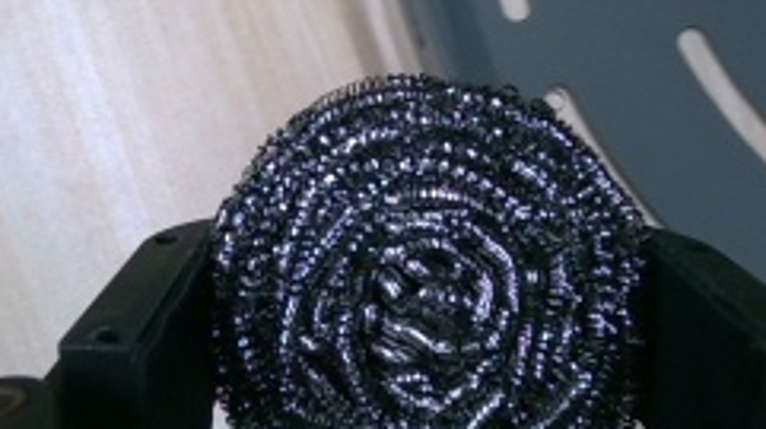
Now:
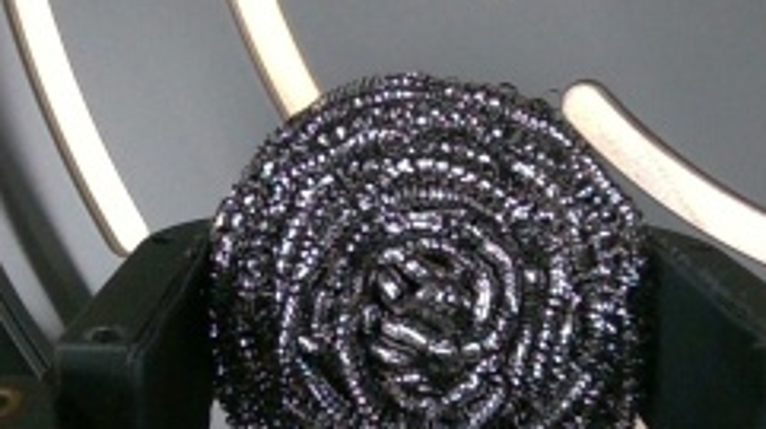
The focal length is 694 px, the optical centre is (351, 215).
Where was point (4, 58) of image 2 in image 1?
out of view
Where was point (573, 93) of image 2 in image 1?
out of view
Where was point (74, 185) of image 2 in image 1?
out of view
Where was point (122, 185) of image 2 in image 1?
out of view
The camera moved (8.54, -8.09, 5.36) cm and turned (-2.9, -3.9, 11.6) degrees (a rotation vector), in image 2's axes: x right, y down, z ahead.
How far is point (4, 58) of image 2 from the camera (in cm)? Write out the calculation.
Match in image 1: out of view, so can't triangulate
Depth ≈ 12.9 cm
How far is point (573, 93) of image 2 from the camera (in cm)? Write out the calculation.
Match in image 1: out of view, so can't triangulate
Depth ≈ 12.2 cm
